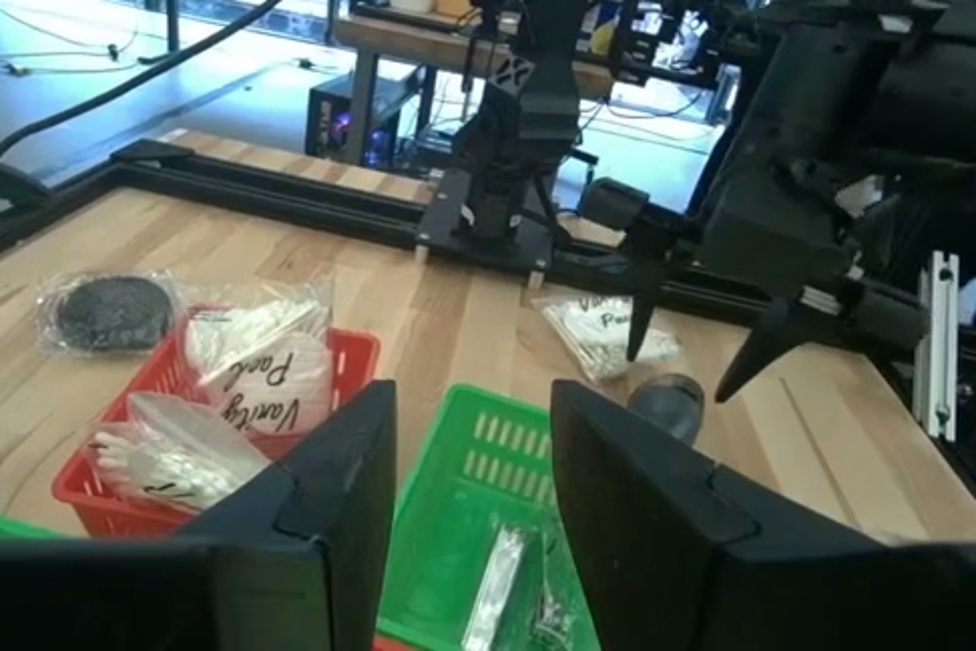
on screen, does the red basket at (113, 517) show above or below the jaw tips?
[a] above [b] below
[b] below
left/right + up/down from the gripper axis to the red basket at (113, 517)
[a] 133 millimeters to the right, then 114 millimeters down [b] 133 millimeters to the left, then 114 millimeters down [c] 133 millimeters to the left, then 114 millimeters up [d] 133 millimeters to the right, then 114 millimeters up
[b] 133 millimeters to the left, then 114 millimeters down
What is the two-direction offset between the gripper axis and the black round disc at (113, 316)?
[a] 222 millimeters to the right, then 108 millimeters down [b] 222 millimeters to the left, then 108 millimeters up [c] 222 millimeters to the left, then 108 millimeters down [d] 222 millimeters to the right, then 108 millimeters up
[c] 222 millimeters to the left, then 108 millimeters down
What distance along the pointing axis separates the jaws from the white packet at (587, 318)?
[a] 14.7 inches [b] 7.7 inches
[a] 14.7 inches
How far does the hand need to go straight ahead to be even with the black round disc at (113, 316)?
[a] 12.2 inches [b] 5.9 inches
[a] 12.2 inches
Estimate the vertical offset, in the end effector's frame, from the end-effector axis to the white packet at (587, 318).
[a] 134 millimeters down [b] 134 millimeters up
[a] 134 millimeters down
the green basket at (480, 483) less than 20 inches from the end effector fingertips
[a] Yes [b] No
[a] Yes
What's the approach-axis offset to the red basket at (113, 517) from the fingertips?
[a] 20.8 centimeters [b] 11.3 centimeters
[b] 11.3 centimeters
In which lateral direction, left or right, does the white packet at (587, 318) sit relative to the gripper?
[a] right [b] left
[a] right
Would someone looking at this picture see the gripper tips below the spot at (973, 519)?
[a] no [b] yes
[a] no
